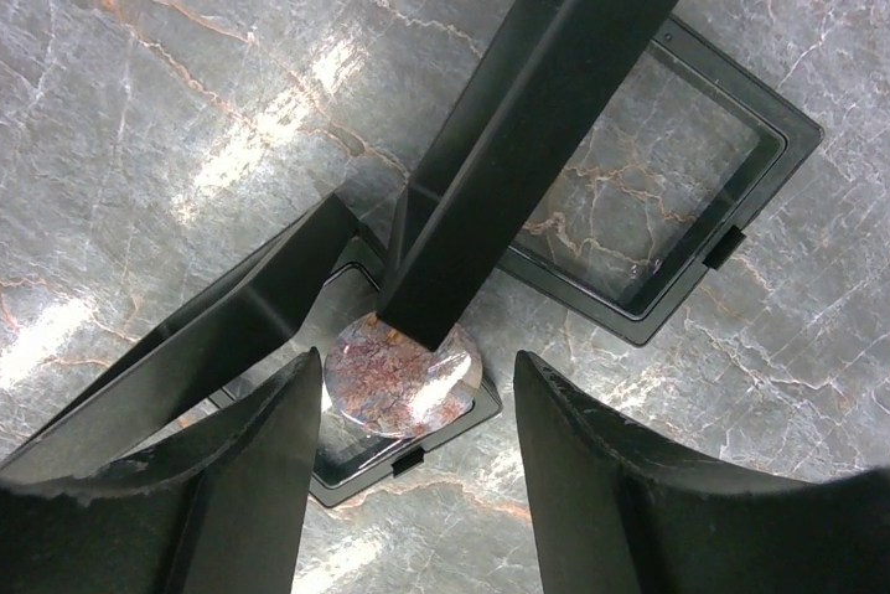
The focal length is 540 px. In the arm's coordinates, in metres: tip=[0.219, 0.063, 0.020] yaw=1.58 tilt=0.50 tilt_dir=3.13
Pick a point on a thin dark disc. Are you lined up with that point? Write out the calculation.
Thin dark disc: at (399, 387)
Where the gripper would land: (418, 366)
Offset right in the image ≈ -0.006 m
Offset up in the image ≈ -0.005 m
Image right, in the arm's axes = (cos(yaw), sin(yaw)) = (cos(1.58), sin(1.58)) = (-0.009, 1.000)
Image up, in the arm's axes = (-sin(yaw), cos(yaw)) = (-1.000, -0.009)
Move = offset right × image right + offset up × image up = -0.006 × (-0.009, 1.000) + (-0.005) × (-1.000, -0.009) = (0.005, -0.006) m
New position = tip + move = (0.219, 0.063) + (0.005, -0.006) = (0.224, 0.057) m
Distance to move = √(0.005² + (-0.006)²) = 0.008 m
Lined up (within 0.02 m)? 0.008 < 0.02, so yes
